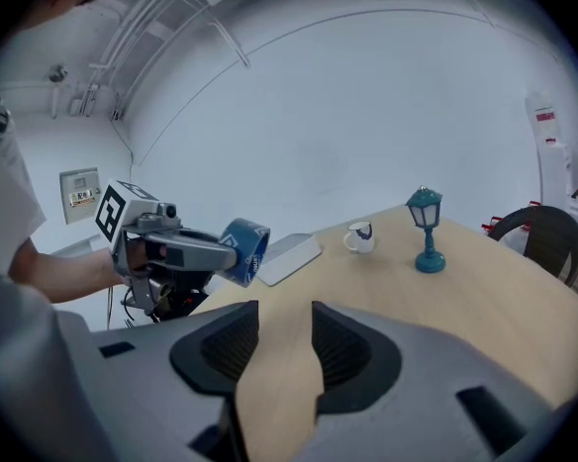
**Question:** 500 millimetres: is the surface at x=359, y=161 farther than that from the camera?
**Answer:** Yes.

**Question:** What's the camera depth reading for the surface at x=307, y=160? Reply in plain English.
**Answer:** 842 millimetres or so.

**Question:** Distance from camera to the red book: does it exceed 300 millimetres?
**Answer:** I can't see the red book here.

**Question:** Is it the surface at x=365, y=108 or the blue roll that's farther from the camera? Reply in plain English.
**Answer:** I'd go with the surface at x=365, y=108.

